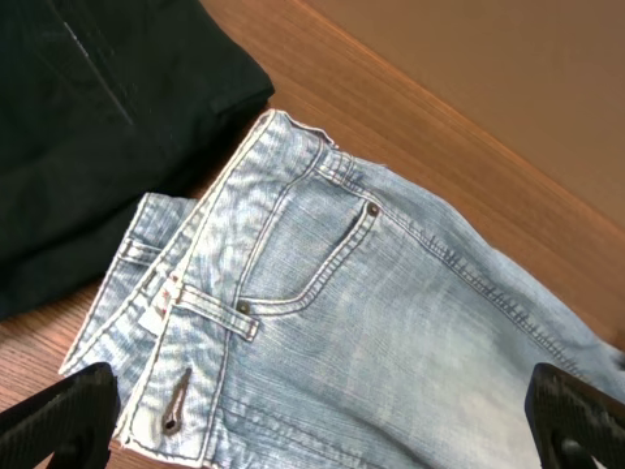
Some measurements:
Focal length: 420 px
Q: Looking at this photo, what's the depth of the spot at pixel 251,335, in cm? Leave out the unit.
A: 24.4
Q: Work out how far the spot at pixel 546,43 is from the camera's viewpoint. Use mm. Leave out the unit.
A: 360
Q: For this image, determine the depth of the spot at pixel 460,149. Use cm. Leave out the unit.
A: 42.7
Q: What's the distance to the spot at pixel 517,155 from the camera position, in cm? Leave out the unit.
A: 45.8
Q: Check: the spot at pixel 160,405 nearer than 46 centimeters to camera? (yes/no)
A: yes
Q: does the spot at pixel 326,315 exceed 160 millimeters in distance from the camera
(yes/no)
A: yes
